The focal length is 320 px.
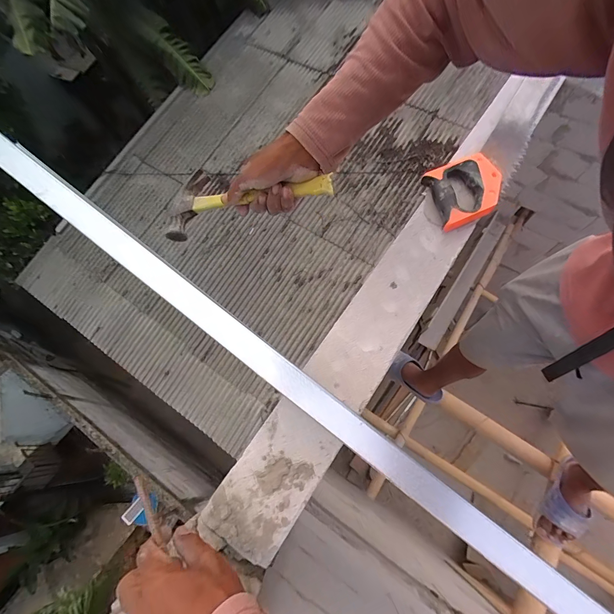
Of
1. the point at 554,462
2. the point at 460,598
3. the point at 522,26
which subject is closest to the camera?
the point at 522,26

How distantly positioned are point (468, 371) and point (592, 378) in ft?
1.19

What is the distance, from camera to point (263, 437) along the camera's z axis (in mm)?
411

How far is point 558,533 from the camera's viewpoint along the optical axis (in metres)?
0.90

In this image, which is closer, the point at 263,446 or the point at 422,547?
the point at 263,446

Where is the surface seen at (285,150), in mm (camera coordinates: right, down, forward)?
(-26, -189, 382)

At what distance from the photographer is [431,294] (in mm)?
488

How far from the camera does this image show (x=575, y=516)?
0.87 m

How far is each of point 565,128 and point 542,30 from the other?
2.60 m

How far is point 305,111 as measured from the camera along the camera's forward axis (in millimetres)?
371

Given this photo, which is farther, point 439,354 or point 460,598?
point 439,354

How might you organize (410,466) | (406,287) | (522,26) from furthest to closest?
(406,287) → (410,466) → (522,26)

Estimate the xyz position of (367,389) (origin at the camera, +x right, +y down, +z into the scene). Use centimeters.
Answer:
(8.2, 11.3, 43.2)

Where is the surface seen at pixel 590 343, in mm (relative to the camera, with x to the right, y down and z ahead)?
(409, 53, 458)

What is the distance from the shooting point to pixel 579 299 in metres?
0.50

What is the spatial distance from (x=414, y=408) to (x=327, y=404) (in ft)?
7.00

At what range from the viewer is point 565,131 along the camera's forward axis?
2133mm

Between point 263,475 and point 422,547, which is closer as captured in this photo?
point 263,475

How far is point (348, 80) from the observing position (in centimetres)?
35.4

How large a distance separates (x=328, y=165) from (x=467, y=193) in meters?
0.29

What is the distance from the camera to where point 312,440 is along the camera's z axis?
0.41m

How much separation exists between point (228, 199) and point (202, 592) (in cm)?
43.2

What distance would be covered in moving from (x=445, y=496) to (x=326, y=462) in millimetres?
137
